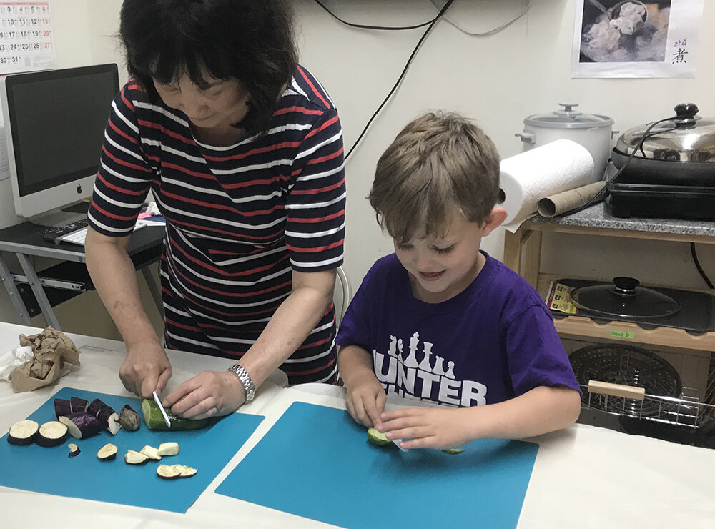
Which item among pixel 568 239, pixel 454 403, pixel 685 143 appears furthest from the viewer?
pixel 568 239

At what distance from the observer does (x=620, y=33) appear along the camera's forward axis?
1.93 meters

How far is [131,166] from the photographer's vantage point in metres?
1.10

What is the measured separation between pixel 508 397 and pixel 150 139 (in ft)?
2.29

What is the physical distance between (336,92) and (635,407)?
1.38 m

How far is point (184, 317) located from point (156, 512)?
52 centimetres

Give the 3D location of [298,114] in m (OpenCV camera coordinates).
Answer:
(-0.09, -0.23, 1.03)

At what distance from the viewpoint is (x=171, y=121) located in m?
1.07

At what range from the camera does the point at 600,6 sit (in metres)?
1.93

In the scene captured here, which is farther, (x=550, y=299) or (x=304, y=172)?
(x=550, y=299)

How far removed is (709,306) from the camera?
5.99ft

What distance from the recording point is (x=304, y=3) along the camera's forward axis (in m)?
2.24

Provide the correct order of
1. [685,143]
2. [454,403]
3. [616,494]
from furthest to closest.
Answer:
[685,143]
[454,403]
[616,494]

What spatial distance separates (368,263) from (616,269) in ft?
2.80

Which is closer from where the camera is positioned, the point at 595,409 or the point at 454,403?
the point at 454,403

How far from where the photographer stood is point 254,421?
979 mm

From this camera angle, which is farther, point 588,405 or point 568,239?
point 568,239

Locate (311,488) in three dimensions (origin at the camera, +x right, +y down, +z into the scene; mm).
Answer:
(-57, 276, 823)

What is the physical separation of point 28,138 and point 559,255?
64.4 inches

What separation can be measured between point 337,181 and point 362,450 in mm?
409

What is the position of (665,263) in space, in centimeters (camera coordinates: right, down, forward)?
(95, 0, 206)

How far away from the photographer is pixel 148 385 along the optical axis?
988 mm

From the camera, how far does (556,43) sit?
6.60ft
